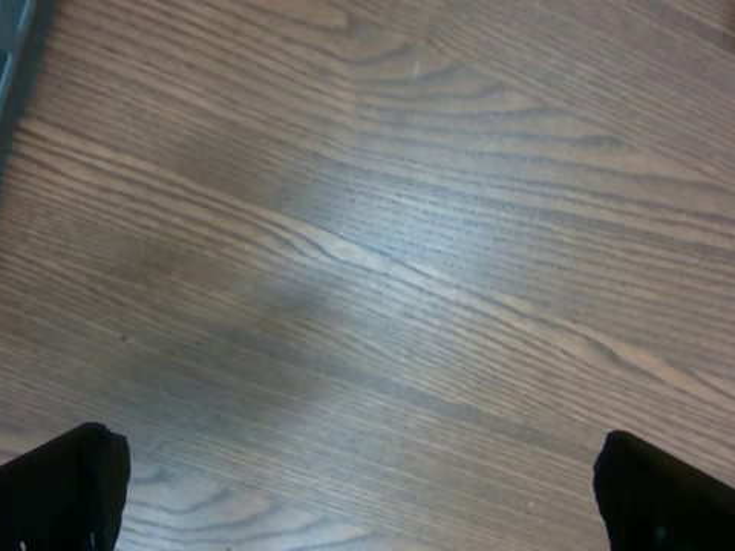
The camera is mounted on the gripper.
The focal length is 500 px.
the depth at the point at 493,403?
It's roughly 31.2 cm from the lens.
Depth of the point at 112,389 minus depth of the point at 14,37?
I'd say 6.0 cm.
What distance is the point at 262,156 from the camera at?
About 28.3 cm from the camera.
